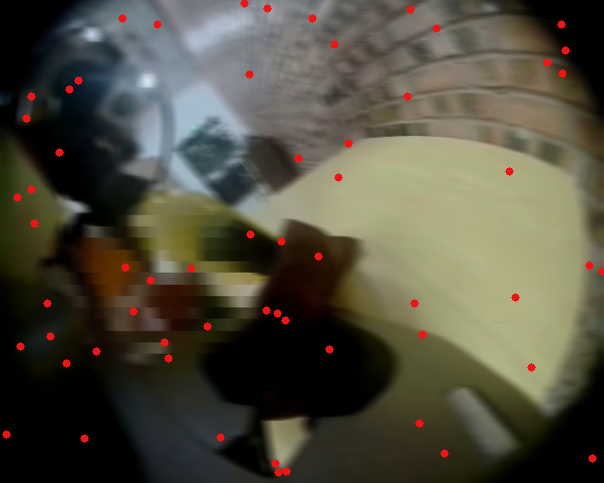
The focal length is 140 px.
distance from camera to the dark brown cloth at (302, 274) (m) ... 0.099
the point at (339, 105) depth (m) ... 0.430
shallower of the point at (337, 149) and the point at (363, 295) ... point at (363, 295)
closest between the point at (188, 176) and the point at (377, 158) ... point at (377, 158)
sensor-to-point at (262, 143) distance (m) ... 1.519
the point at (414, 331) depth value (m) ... 0.077
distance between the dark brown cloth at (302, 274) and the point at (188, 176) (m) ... 5.255
